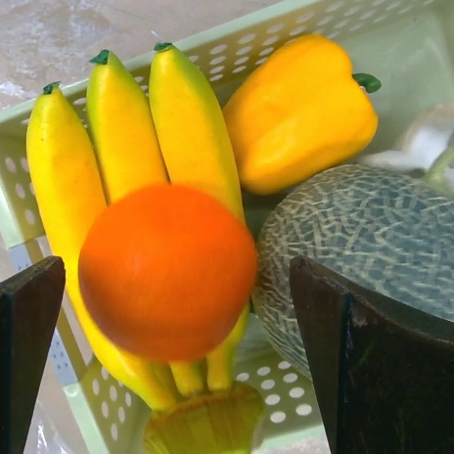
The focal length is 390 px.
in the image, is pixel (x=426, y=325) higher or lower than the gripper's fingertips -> lower
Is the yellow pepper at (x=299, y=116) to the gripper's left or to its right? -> right
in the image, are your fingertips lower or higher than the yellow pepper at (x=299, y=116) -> lower
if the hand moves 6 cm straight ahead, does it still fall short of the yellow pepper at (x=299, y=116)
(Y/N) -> Y
